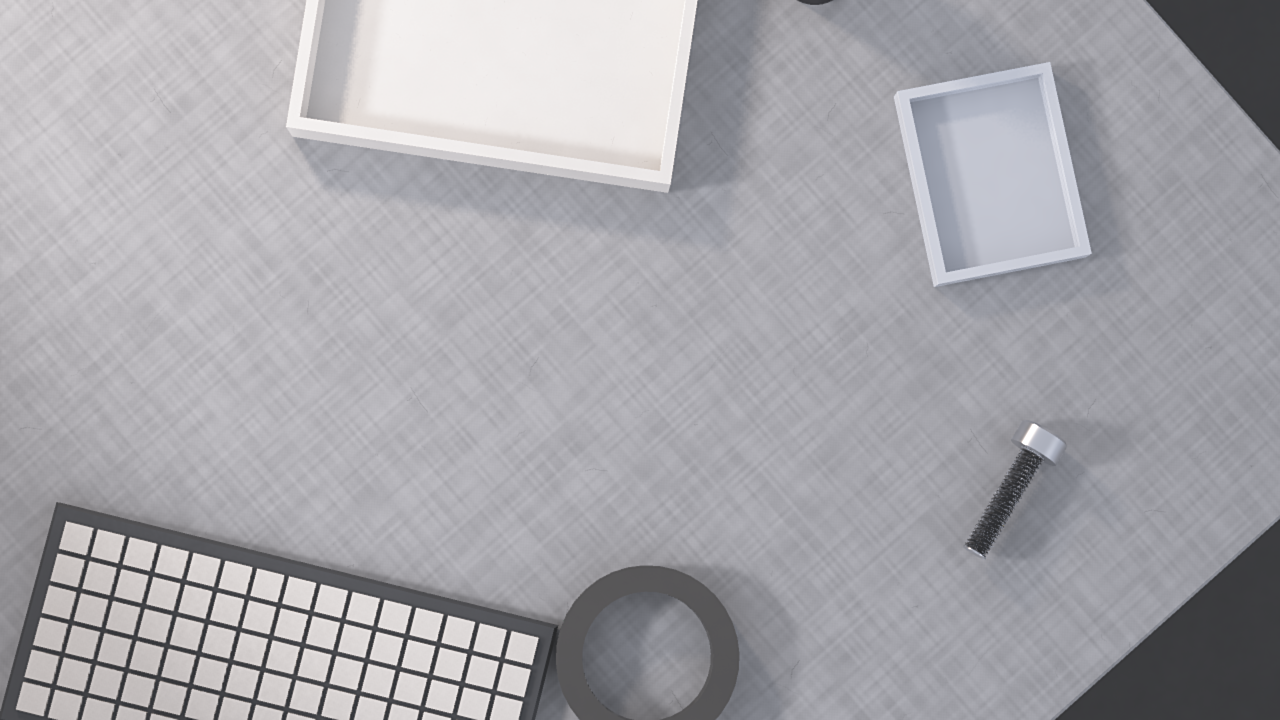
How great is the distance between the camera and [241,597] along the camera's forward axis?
4.459ft

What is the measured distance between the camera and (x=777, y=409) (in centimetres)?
139.3

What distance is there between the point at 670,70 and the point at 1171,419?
0.366m

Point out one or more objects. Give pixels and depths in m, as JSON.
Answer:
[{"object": "bolt", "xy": [1015, 482], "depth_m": 1.372}, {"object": "keyboard", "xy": [252, 637], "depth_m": 1.354}]

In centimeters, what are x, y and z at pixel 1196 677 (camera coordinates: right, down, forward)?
(54.7, 31.2, 230.0)

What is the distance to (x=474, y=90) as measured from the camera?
1.401 metres

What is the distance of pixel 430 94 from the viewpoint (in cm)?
139.9

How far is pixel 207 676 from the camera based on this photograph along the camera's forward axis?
1352mm

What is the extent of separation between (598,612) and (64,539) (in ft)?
1.024

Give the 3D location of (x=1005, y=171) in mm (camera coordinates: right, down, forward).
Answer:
(220, -113, 1406)

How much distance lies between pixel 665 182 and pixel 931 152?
0.543 ft

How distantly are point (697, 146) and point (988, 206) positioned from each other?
178mm

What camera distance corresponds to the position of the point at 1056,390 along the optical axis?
139.9cm

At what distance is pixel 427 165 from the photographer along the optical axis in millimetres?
1399

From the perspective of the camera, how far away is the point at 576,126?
140.1 cm
